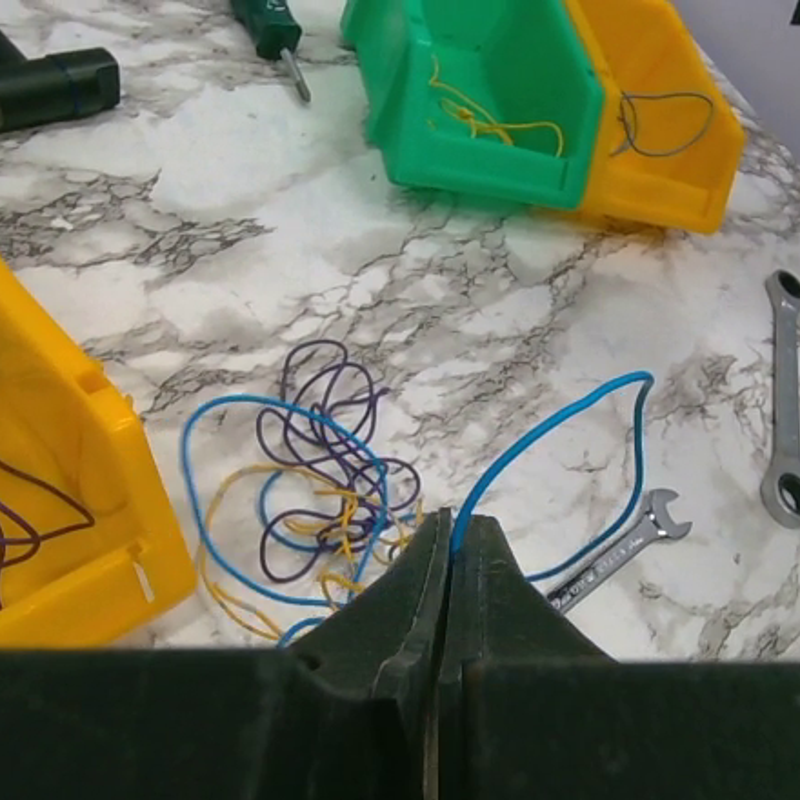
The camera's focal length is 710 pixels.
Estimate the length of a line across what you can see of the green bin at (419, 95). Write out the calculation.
True span ≈ 13.2 cm
Edges: (371, 104), (602, 104)
Apparent span = 602 - 371 = 231 px
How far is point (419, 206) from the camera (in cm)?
41.2
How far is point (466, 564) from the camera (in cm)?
11.4
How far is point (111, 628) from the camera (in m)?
0.215
